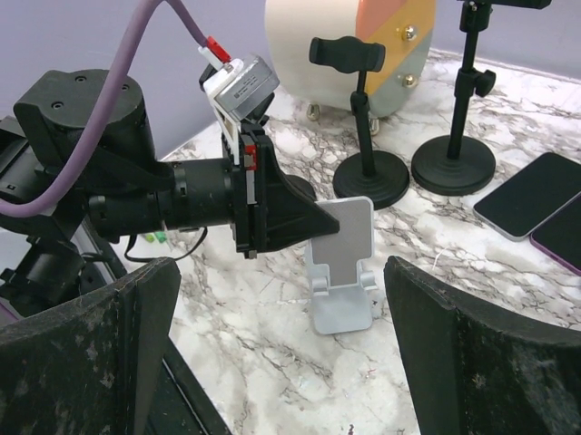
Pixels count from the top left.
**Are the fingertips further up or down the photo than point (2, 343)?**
Up.

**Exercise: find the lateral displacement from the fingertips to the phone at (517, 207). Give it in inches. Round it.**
11 in to the right.

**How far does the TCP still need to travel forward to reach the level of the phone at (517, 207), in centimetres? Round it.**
21 cm.

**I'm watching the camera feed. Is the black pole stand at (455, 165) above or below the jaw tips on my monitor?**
Above.

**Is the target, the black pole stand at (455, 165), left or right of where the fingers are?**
Right.

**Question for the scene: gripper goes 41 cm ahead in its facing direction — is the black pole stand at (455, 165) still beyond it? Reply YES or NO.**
NO.

